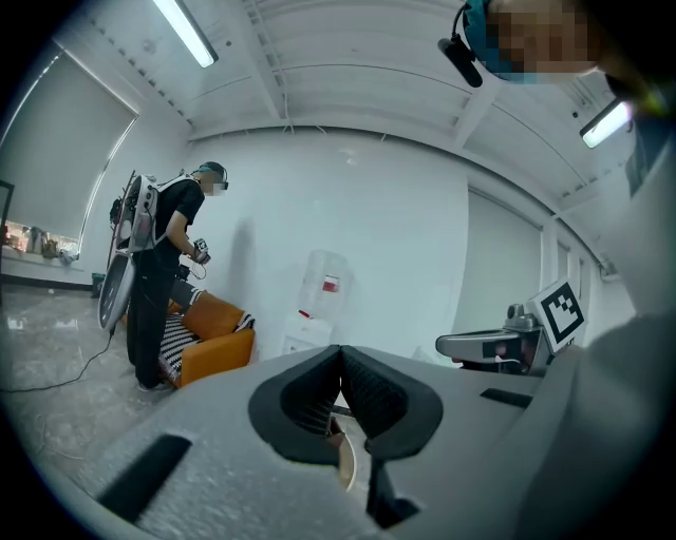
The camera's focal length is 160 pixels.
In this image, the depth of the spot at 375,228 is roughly 4 feet.
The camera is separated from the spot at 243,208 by 5 feet.
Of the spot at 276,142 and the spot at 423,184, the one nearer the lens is the spot at 423,184.
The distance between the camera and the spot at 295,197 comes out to 5 feet.
